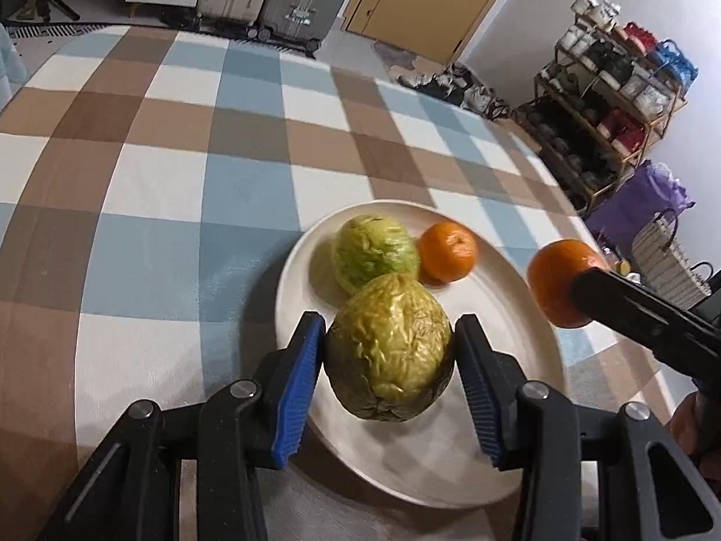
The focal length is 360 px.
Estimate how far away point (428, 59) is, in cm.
311.1
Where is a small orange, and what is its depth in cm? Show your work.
Position in the image: (448, 252)
Edge pixels: (443, 221), (453, 282)
Size in pixels = √((453 − 443)² + (282 − 221)²) = 62 px
True size ≈ 5.3 cm
Distance from the camera = focal length × true size / size in pixels = 360 × 5.3 / 62 = 30.8 cm
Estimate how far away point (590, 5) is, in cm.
165.0
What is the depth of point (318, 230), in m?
0.25
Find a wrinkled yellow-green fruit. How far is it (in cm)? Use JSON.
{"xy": [390, 347], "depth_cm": 10.5}
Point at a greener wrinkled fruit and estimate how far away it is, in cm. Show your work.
Position in the image: (374, 253)
Edge pixels: (330, 261), (414, 240)
Size in pixels = √((414 − 330)² + (261 − 240)²) = 87 px
True size ≈ 5.9 cm
Distance from the camera = focal length × true size / size in pixels = 360 × 5.9 / 87 = 24.4 cm
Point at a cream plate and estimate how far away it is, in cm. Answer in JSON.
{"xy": [457, 469], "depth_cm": 19.9}
